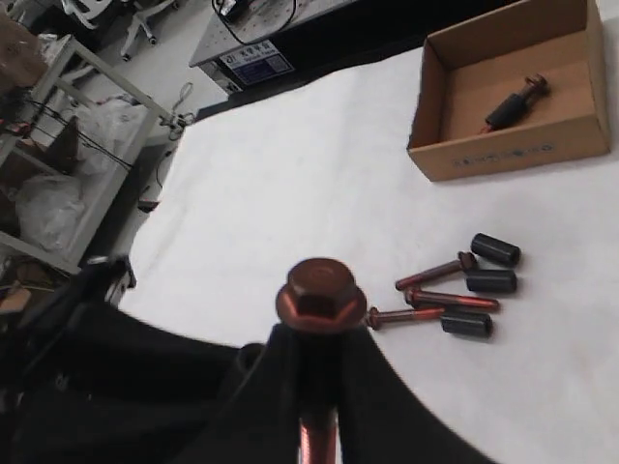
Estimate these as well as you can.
what's the gap in depth from point (597, 190) to point (499, 79)
Report lengths in cm. Leave out the unit.
10.8
how far away is point (175, 447) from the camera in this shot
Report lengths in cm. Leave out the unit.
14.4
What distance is point (173, 267) from the camera at (cm)? Leave out the unit.
65.4
i need the depth for point (83, 288)
Report lengths in cm. Leave out the unit.
16.3
